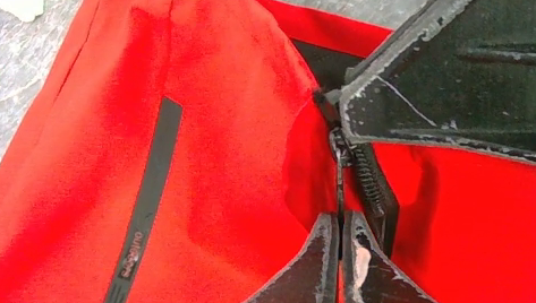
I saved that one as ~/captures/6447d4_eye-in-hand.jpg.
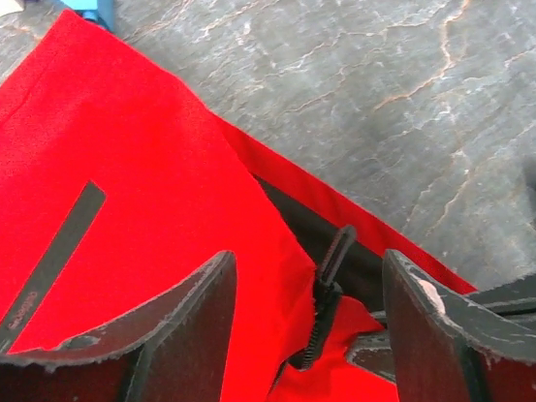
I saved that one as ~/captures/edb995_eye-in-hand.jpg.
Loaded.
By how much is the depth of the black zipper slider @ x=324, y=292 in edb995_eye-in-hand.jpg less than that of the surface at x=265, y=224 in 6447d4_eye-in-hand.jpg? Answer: 11.9 cm
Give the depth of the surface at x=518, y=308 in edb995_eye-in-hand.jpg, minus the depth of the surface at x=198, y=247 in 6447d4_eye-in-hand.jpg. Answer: -17.3 cm
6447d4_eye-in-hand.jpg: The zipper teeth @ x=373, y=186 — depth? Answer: 15.3 cm
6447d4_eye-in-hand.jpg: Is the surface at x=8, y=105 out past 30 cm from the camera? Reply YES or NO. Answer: YES
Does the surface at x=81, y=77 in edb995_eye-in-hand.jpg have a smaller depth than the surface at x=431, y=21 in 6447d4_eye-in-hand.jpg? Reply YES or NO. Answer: NO
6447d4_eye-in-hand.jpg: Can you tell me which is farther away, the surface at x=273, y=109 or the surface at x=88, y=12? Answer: The surface at x=88, y=12
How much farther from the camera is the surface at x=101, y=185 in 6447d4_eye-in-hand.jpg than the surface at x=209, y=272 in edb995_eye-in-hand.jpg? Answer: 18.6 cm
